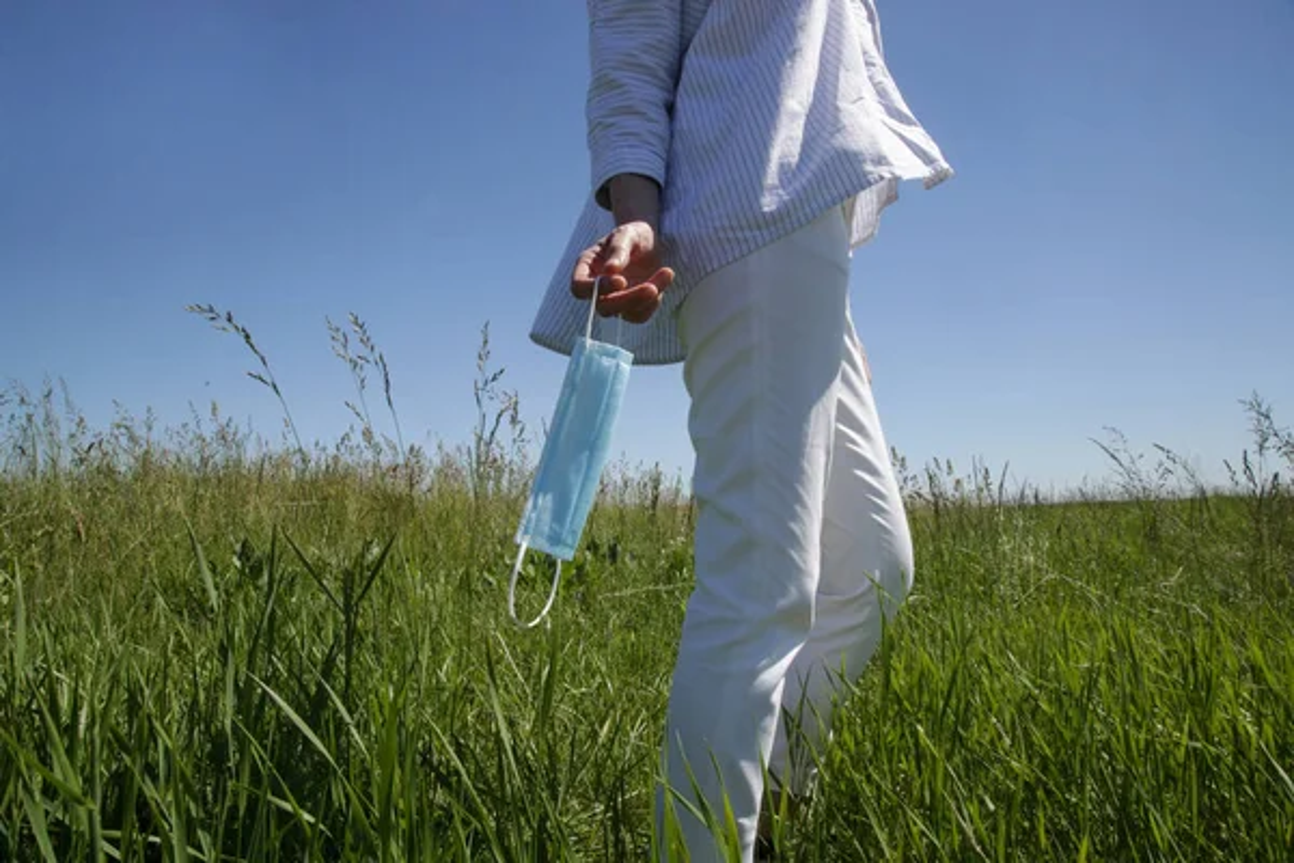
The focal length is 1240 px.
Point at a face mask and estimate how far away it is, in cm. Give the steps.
Position in the image: (572, 458)
Endpoints: (525, 626), (594, 285)
Size in pixels = sqrt((594 - 525)^2 + (626 - 285)^2) = 348 px
Real size ≈ 26.4 cm
Depth = focal length * real size / size in pixels = 1240 * 26.4 / 348 = 94.1 cm
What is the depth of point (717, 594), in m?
0.932
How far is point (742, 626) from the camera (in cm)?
91.6
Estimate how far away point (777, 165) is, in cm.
96.9
